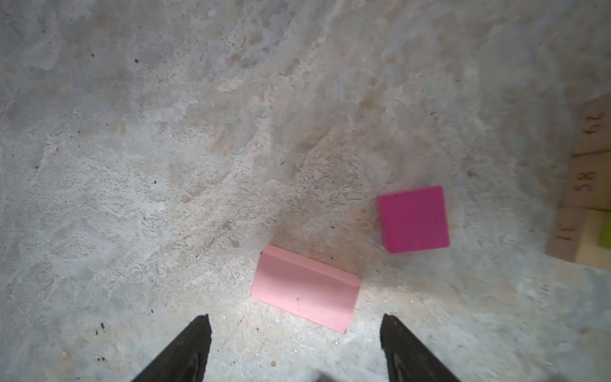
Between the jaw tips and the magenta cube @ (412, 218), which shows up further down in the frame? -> the jaw tips
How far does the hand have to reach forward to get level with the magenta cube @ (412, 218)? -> approximately 3.4 cm
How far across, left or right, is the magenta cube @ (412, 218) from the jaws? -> right by 6.3 cm
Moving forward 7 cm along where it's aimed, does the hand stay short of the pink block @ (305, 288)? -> nope
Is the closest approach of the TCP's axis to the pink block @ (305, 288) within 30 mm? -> yep
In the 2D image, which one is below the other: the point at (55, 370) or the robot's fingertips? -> the point at (55, 370)
